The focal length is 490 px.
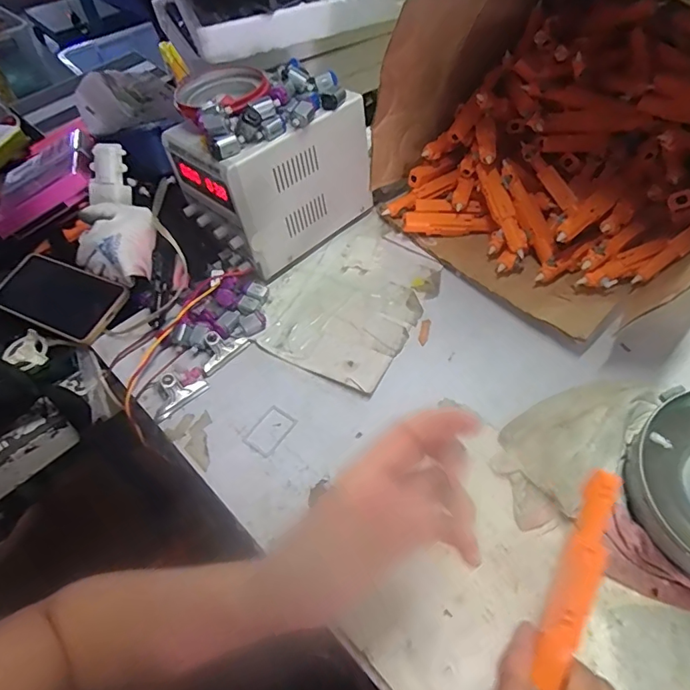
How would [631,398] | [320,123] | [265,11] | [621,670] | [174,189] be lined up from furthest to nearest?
[174,189] > [265,11] > [320,123] > [631,398] > [621,670]

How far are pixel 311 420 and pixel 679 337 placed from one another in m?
0.386

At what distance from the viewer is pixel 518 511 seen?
41.0cm

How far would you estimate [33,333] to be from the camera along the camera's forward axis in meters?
0.544

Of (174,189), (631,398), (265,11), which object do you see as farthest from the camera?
(174,189)

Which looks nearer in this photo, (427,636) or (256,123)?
(427,636)

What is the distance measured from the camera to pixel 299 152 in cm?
49.0

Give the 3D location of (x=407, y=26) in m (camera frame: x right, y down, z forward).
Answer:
(0.061, -0.314, 0.463)

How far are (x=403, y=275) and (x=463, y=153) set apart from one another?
18.8cm

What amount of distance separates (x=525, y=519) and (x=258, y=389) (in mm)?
266

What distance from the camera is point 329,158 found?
0.521 m

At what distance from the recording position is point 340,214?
1.899 feet

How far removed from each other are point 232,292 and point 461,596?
0.358m

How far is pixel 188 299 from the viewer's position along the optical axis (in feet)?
1.739

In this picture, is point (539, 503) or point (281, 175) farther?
point (281, 175)

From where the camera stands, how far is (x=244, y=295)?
0.540 m

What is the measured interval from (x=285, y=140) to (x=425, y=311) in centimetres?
22.8

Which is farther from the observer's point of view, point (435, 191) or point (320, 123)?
point (435, 191)

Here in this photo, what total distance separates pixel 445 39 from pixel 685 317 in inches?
15.45

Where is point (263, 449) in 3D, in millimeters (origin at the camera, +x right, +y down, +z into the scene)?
(-73, 94, 454)

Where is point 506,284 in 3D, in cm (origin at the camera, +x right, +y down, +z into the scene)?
(17.8, -6.8, 53.2)

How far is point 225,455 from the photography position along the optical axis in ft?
1.481

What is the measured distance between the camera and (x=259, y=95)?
46.2cm
